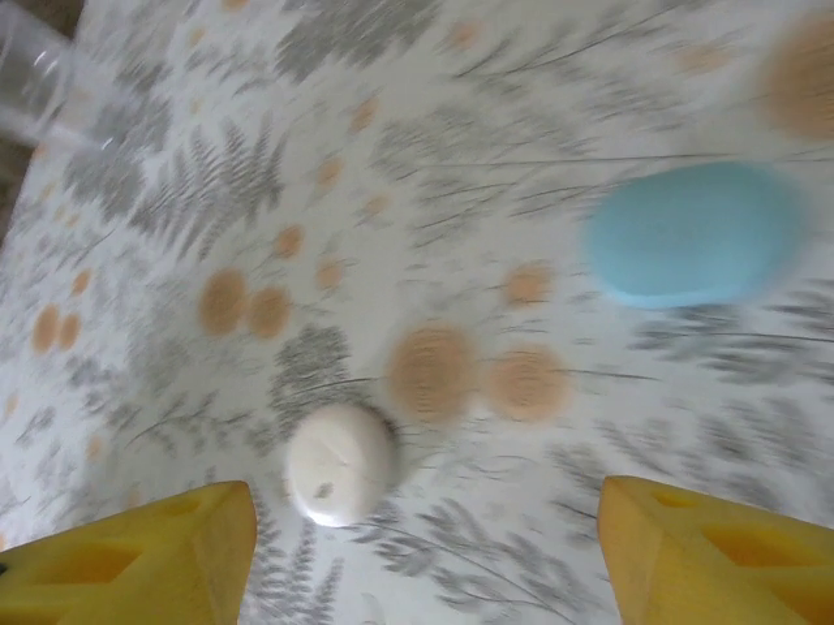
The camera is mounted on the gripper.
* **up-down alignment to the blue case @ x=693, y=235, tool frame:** Up 3.0 centimeters.
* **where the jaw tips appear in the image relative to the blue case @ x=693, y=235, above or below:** Below.
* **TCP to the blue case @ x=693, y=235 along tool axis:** 7.3 centimeters.
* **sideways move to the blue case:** Right 7.9 centimeters.
